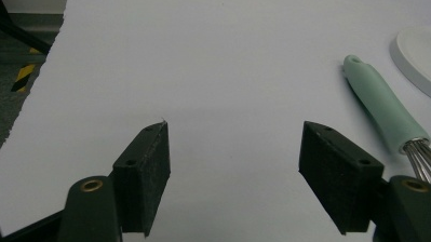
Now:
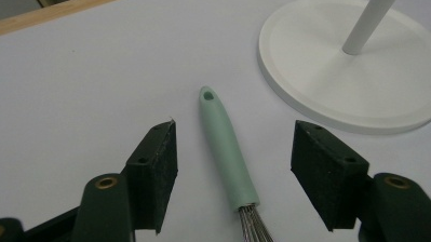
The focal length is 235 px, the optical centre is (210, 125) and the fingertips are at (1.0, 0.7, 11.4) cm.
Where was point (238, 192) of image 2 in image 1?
[404, 130]
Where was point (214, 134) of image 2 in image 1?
[369, 85]
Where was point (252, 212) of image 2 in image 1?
[422, 144]
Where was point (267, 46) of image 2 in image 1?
[404, 44]
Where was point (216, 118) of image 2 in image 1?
[370, 73]
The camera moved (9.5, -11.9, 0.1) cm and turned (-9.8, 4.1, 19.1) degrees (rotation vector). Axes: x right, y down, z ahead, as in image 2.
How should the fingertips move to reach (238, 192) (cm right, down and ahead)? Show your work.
Match in image 1: (404, 130)
Lens distortion: small
Corrected for the turn = (404, 130) rotated by (9.8, -4.1, -19.1) degrees = (368, 31)
Disparity in y = 31 − 192 = -161 px
Pixels from centre = 31 − 125 = -94 px
Depth = (focal length × move down − pixels from centre × move ahead) ÷ disparity = (235 × (-11.9) − (-94) × 0.1) ÷ (-161) = (-2796.5 − (-9.4)) ÷ (-161) = -2787.1 ÷ (-161) = 17.3 cm
Right of the camera = (x − centre x) × depth ÷ focal length = (238 − 210) × 17.3 ÷ 235 = 2.1 cm
Down from the camera = (y − centre y) × depth ÷ focal length = (192 − 125) × 17.3 ÷ 235 = 4.9 cm
Offset = (right, down, depth) − fingertips = (2.1, 4.9, 17.3) − (1.0, 0.7, 11.4) = (1.1, 4.2, 5.9) cm
Between the fingers? no
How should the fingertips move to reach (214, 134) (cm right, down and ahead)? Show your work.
Match in image 1: (369, 85)
Lens distortion: small
Corrected for the turn = (369, 85) rotated by (9.8, -4.1, -19.1) degrees = (326, -4)
Disparity in y = -4 − 134 = -138 px
Pixels from centre = -4 − 125 = -129 px
Depth = (focal length × move down − pixels from centre × move ahead) ÷ disparity = (235 × (-11.9) − (-129) × 0.1) ÷ (-138) = (-2796.5 − (-12.9)) ÷ (-138) = -2783.6 ÷ (-138) = 20.2 cm
Right of the camera = (x − centre x) × depth ÷ focal length = (214 − 210) × 20.2 ÷ 235 = 0.3 cm
Down from the camera = (y − centre y) × depth ÷ focal length = (134 − 125) × 20.2 ÷ 235 = 0.8 cm
Offset = (right, down, depth) − fingertips = (0.3, 0.8, 20.2) − (1.0, 0.7, 11.4) = (-0.7, 0.1, 8.8) cm
Between the fingers? no
